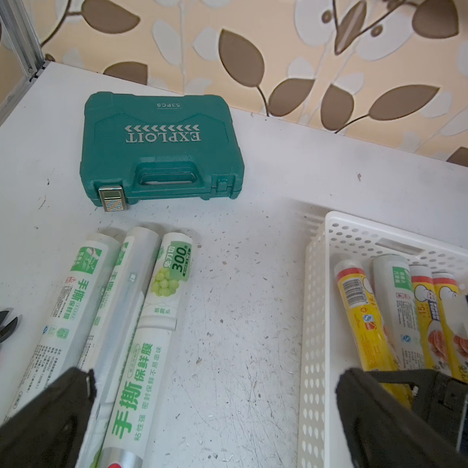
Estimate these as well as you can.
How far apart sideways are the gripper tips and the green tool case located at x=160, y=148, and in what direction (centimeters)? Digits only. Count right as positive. -8.5
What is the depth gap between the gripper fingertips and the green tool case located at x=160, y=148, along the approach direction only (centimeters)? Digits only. 35.2
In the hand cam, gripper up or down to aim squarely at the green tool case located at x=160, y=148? up
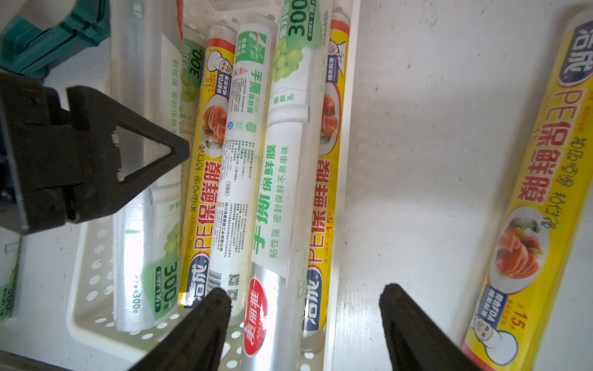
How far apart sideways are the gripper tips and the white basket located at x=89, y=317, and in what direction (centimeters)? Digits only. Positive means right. -21.3
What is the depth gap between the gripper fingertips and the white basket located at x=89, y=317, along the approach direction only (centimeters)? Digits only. 6.7
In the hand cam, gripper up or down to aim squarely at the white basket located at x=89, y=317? down
